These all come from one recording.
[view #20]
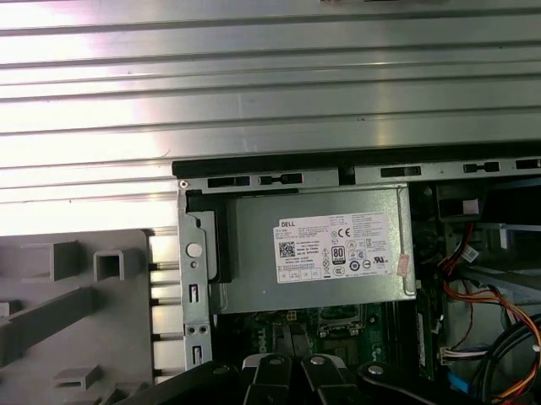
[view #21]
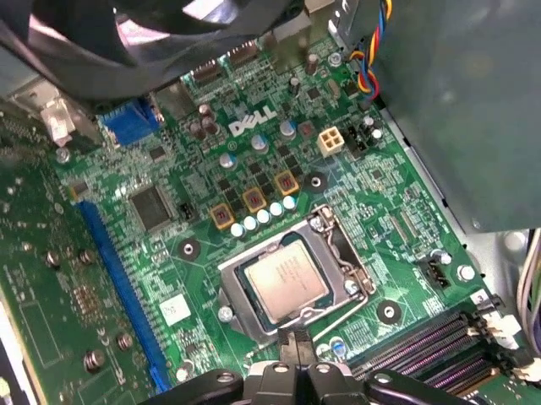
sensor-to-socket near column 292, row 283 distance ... 164 mm
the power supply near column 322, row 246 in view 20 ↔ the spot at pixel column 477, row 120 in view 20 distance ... 299 mm
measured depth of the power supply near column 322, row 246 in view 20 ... 224 mm
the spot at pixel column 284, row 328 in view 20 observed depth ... 361 mm
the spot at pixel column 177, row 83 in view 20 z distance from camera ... 386 mm
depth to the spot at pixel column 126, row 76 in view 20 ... 385 mm
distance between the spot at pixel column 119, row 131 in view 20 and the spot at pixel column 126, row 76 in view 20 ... 65 mm
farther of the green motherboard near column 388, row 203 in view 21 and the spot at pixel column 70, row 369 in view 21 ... The green motherboard near column 388, row 203 in view 21
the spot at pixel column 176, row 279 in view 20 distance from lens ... 378 mm
